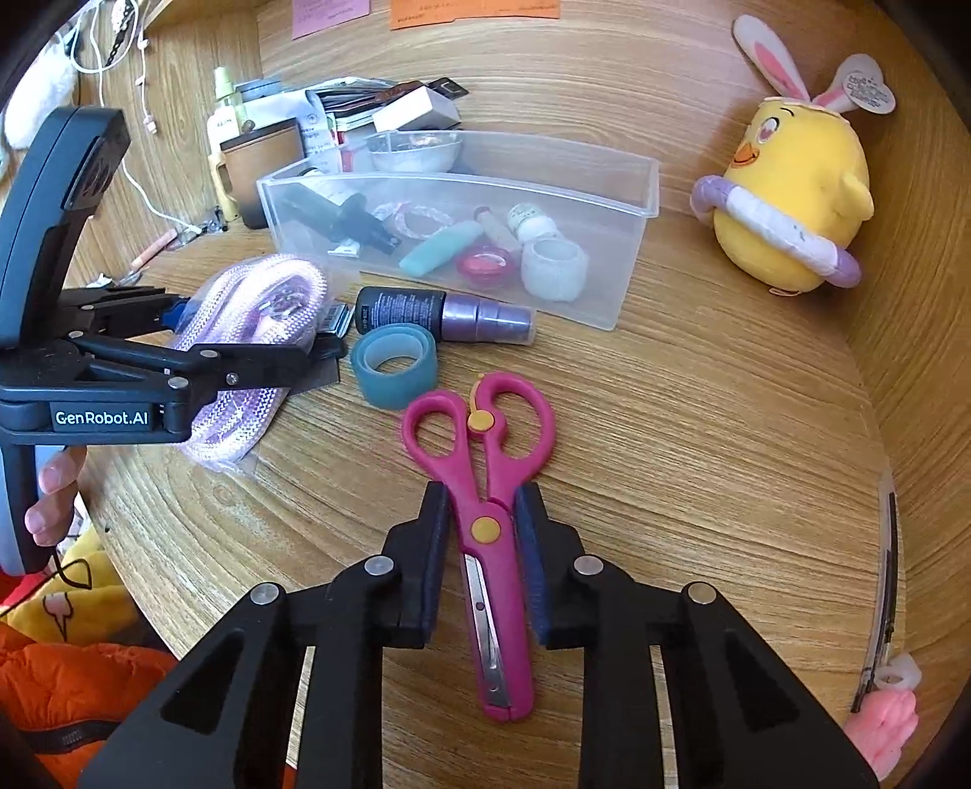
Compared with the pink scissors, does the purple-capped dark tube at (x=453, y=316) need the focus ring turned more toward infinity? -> yes
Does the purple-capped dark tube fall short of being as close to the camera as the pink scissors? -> yes
